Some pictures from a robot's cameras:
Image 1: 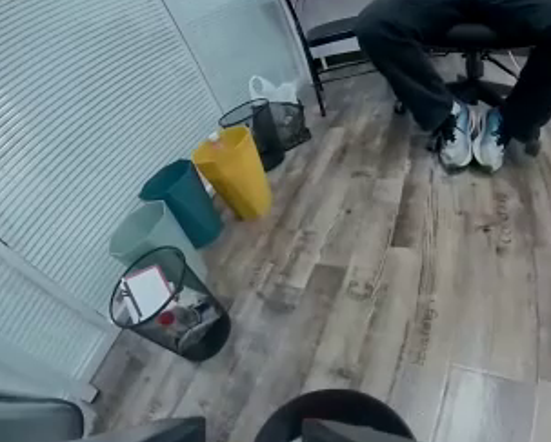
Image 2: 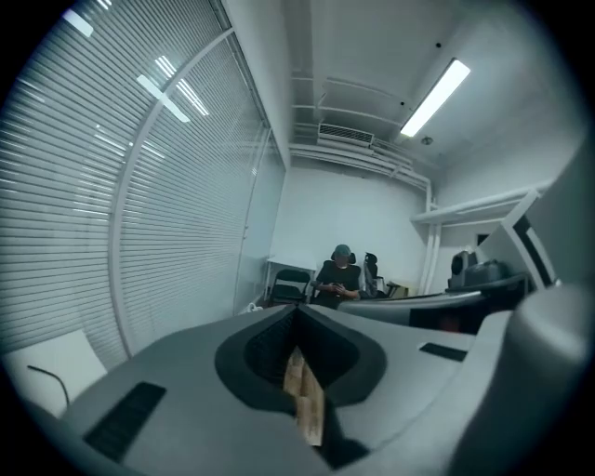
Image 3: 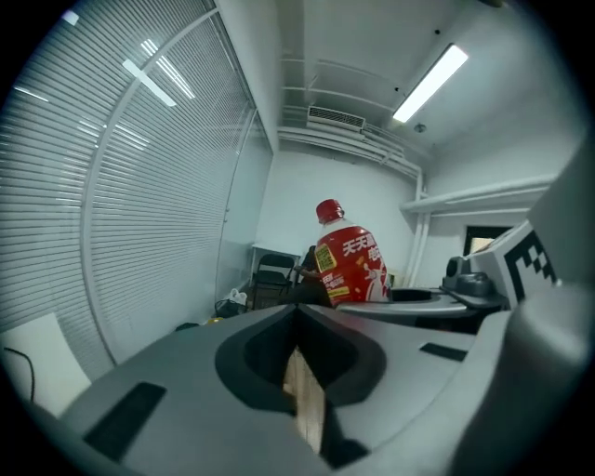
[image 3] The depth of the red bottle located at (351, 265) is 11 cm.
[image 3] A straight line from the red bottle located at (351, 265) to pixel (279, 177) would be 237 cm long.
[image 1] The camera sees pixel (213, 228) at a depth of 99 cm.
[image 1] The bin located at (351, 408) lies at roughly 29 cm from the camera.
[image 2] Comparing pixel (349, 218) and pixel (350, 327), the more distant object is pixel (349, 218).
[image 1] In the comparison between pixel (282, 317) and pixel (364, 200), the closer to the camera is pixel (282, 317).
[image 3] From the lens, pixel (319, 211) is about 15 cm away.
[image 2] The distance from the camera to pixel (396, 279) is 220 cm.
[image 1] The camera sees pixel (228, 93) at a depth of 132 cm.
